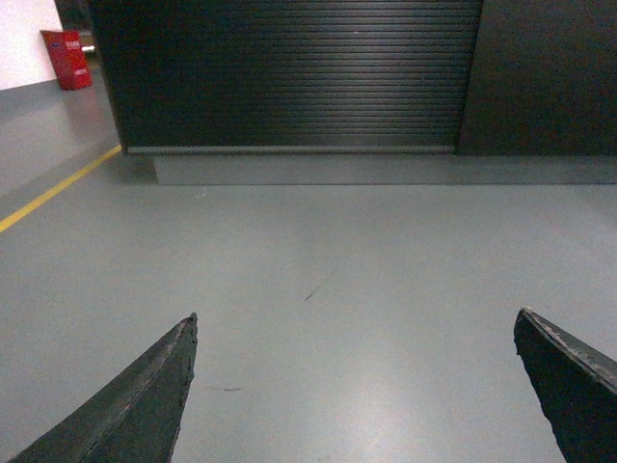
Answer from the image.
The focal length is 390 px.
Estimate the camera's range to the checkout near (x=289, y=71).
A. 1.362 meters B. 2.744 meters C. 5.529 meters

A.

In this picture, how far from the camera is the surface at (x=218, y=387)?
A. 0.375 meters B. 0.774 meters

B.

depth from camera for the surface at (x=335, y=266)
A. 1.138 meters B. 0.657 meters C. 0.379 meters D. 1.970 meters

A.

